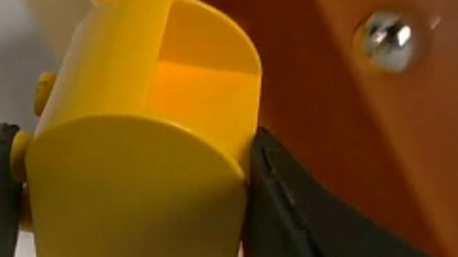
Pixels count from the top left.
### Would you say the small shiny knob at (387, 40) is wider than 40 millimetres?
No.

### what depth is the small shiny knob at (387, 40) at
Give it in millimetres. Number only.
228

